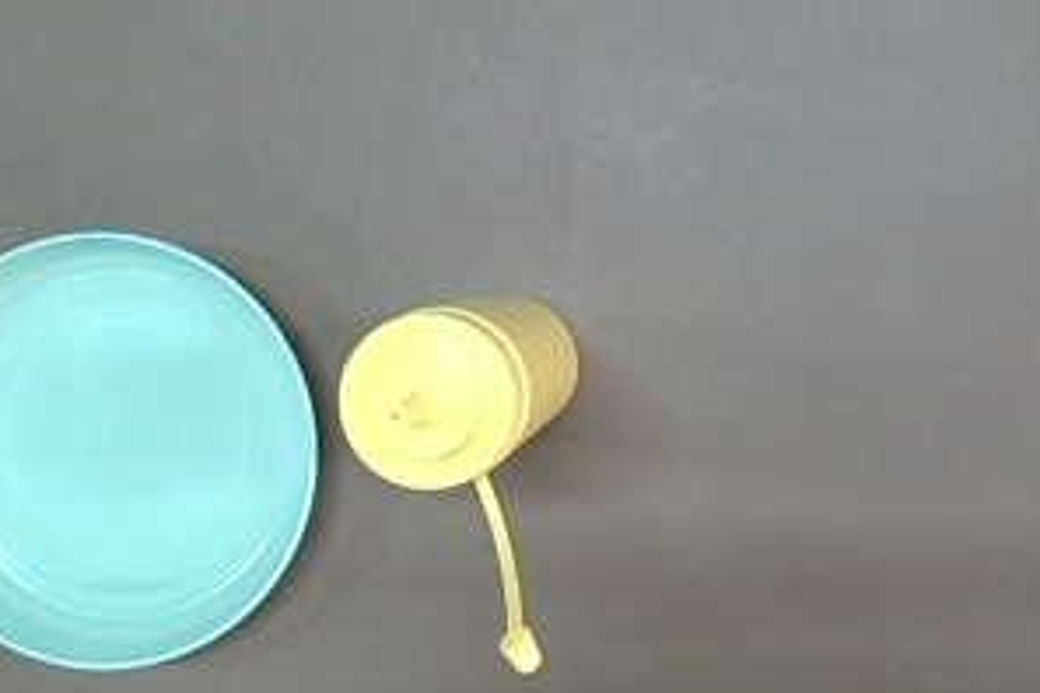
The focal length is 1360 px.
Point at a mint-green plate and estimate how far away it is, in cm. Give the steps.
Position in the image: (99, 418)
Edges: (101, 232), (101, 666)
Span in pixels = 666 − 232 = 434 px
Real span ≈ 19.8 cm
Depth = focal length × real span / span in pixels = 1360 × 19.8 / 434 = 62.0 cm
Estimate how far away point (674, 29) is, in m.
0.625
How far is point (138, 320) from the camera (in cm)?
62.3
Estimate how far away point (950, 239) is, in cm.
62.3
